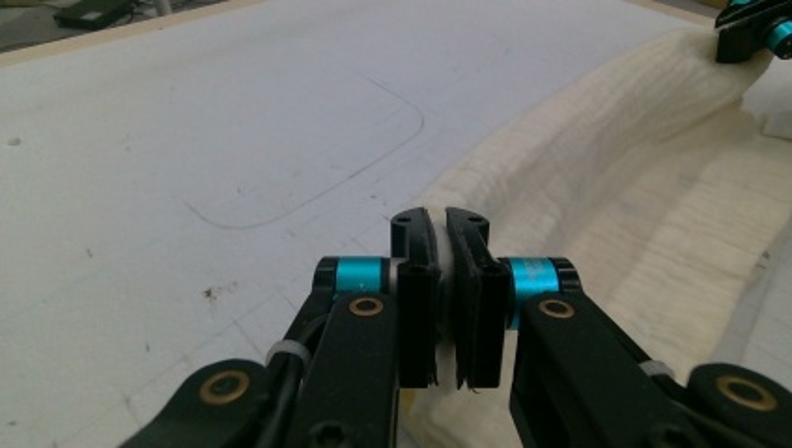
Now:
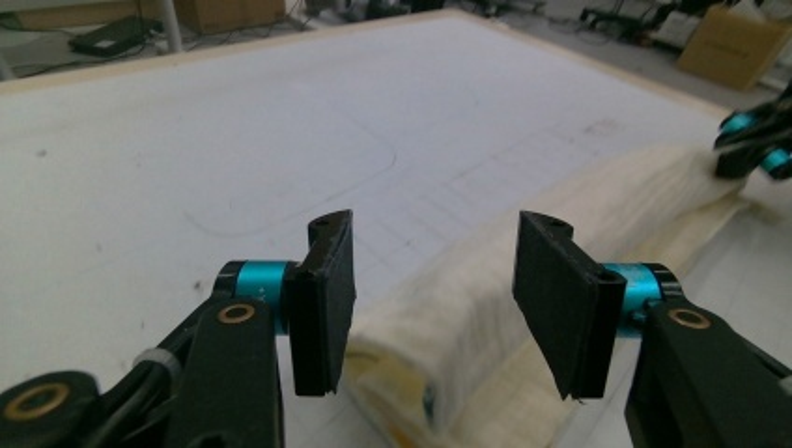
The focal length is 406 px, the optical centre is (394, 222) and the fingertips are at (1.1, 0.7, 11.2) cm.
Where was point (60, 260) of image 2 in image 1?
[44, 271]
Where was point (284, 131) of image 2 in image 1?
[292, 98]
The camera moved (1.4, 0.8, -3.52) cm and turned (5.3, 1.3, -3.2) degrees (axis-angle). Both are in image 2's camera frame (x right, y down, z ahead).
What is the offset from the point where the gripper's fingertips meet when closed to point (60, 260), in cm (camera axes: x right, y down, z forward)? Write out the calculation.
In image 1: (44, 271)
Lens distortion: small
Without the rotation = (44, 271) rotated by (-5.3, -1.3, 3.2) degrees = (19, 290)
Shift in x = 19 - 60 = -41 px
Pixels from centre = 19 - 394 = -375 px
Depth = (focal length * move right - pixels from centre * move ahead) / shift = (406 * 1.4 - (-375) * (-3.52)) / (-41) = (568.4 - 1320) / (-41) = -751.6 / (-41) = 18.3 cm
Right of the camera = (x - centre x) * depth / focal length = (60 - 394) * 18.3 / 406 = -15.1 cm
Down from the camera = (y - centre y) * depth / focal length = (260 - 222) * 18.3 / 406 = 1.7 cm
From the fingertips = (right, down, depth) - fingertips = (-15.1, 1.7, 18.3) - (1.1, 0.7, 11.2) = (-16.2, 1.0, 7.1) cm
Between the fingers? no
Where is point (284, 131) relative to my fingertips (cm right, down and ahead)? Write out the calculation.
In image 1: (292, 98)
Lens distortion: small
Without the rotation = (292, 98) rotated by (-5.3, -1.3, 3.2) degrees = (291, 132)
Shift in x = 291 - 284 = 7 px, too small to triangulate
Depth by eye ≈ 29.5 cm
Right of the camera = (x - centre x) * depth / focal length = (284 - 394) * 29.5 / 406 = -8.0 cm
Down from the camera = (y - centre y) * depth / focal length = (131 - 222) * 29.5 / 406 = -6.6 cm
From the fingertips = (right, down, depth) - fingertips = (-8.0, -6.6, 29.5) - (1.1, 0.7, 11.2) = (-9.1, -7.3, 18.3) cm
Between the fingers? no
